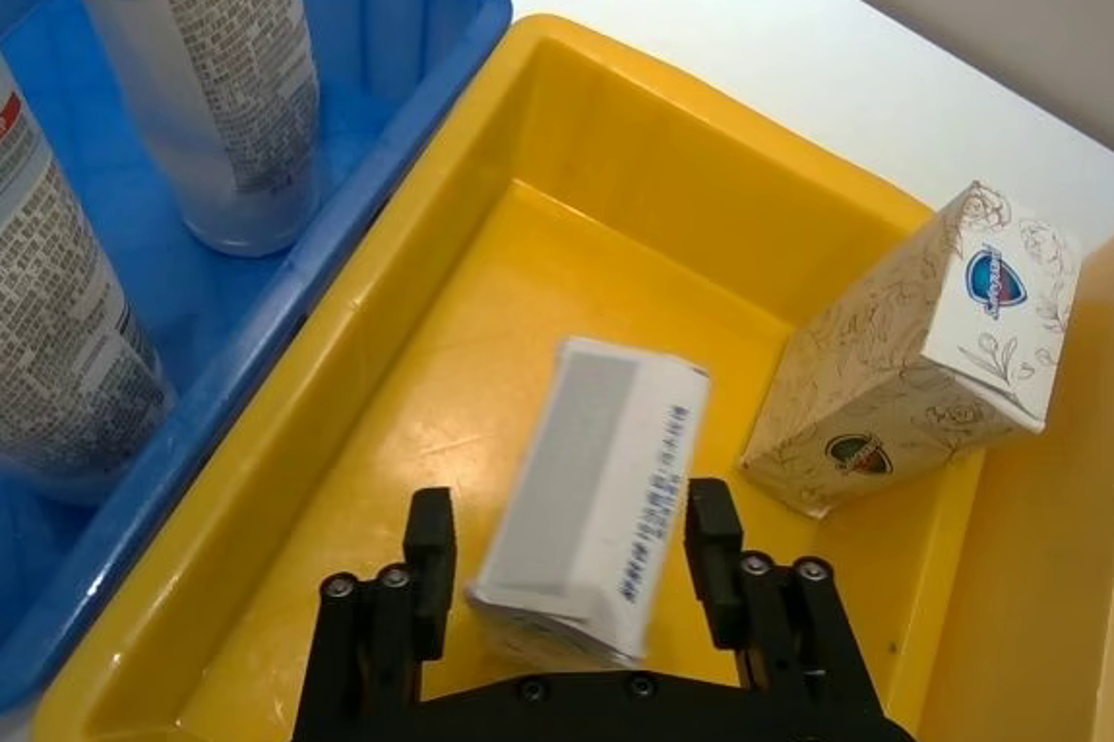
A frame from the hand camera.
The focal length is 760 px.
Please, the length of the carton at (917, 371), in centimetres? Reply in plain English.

Based on the photo, the length of the carton at (917, 371) is estimated at 11.0 centimetres.

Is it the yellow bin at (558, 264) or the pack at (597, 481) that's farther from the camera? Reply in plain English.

Of the pair the yellow bin at (558, 264) and the pack at (597, 481), the one farther out is the yellow bin.

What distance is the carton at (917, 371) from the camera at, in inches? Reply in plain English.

Along the camera's viewing axis, the carton at (917, 371) is 7.1 inches out.

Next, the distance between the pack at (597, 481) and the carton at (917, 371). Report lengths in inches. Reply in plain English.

Measured in 3D, the distance from the pack at (597, 481) to the carton at (917, 371) is 3.3 inches.

